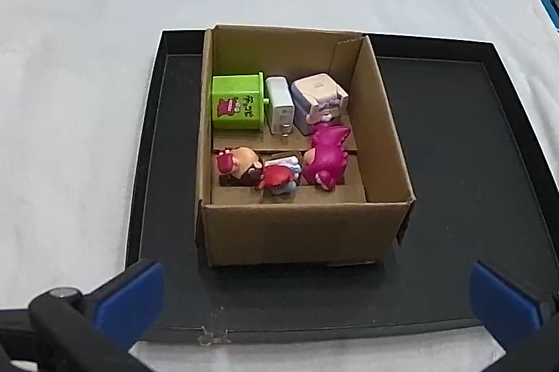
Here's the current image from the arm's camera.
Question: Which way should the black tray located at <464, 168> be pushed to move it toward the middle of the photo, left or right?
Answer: left

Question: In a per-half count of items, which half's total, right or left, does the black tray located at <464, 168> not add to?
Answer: left

